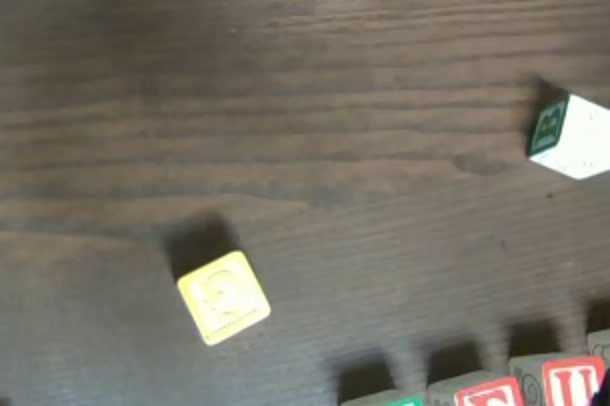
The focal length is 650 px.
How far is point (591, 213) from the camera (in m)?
0.340
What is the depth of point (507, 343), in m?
0.318
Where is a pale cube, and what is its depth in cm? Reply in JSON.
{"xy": [581, 127], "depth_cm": 31.4}
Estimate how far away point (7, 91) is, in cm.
30.2
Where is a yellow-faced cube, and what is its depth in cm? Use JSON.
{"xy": [225, 301], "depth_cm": 27.0}
